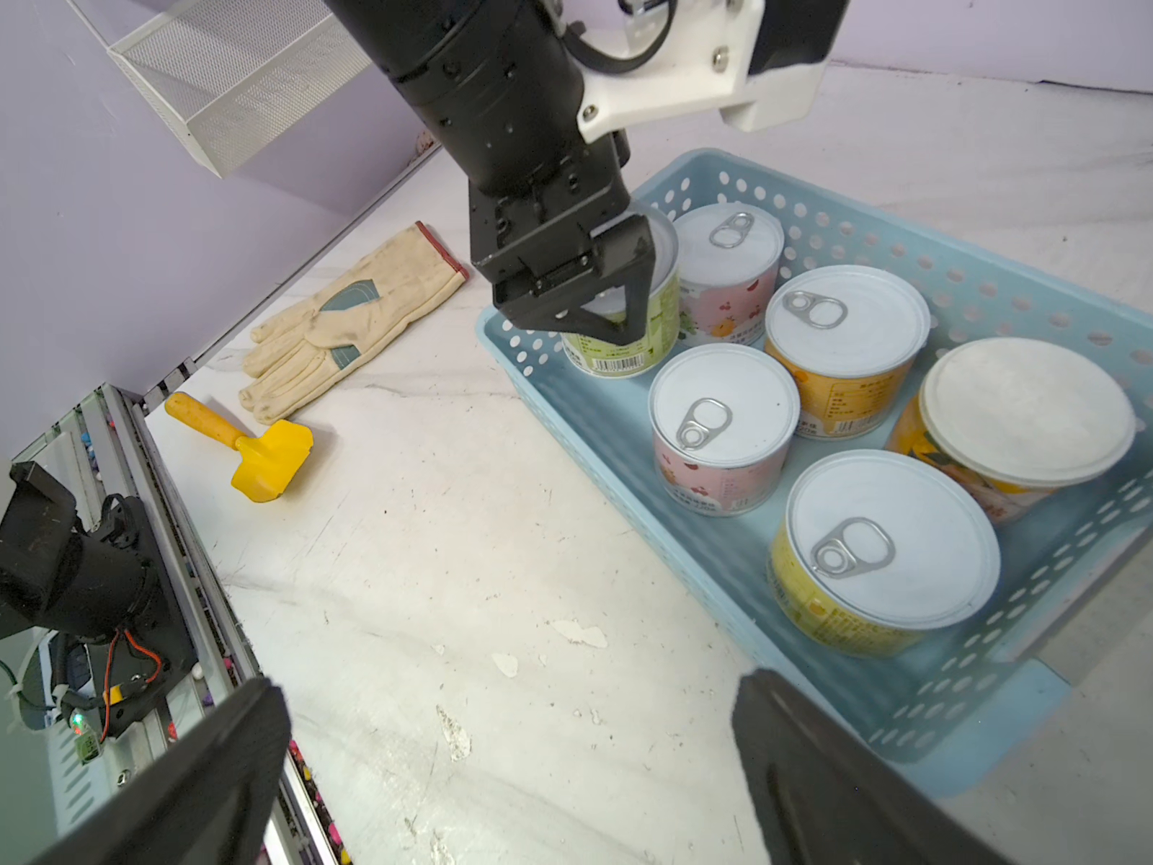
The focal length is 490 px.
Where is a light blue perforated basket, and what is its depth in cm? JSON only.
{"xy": [945, 719], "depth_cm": 17.0}
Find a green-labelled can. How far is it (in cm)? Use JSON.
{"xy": [662, 329], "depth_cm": 28.1}
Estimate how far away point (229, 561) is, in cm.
39.9
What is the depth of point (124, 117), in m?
0.49
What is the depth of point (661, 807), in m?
0.24
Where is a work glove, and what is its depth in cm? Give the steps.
Pixel: (346, 329)
Endpoints: (238, 395), (449, 254)
Apparent size = √((449 − 238)² + (395 − 254)²) = 254 px
Physical size ≈ 25.0 cm
Depth = focal length × physical size / apparent size = 490 × 25.0 / 254 = 48.2 cm
